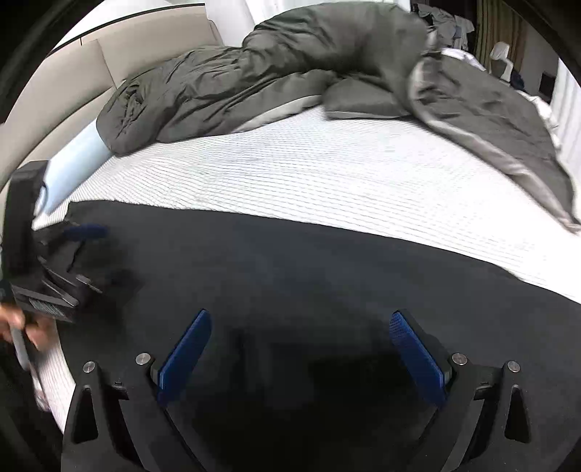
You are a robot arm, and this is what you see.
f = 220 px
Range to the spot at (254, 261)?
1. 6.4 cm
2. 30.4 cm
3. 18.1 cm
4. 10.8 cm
3
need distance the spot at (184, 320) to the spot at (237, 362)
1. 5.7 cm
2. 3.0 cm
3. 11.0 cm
1
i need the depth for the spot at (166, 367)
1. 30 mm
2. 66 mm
2
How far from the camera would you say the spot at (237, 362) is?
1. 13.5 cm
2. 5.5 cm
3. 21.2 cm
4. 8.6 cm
1
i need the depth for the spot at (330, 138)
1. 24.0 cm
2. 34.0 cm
2
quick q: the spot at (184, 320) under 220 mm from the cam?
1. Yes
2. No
1
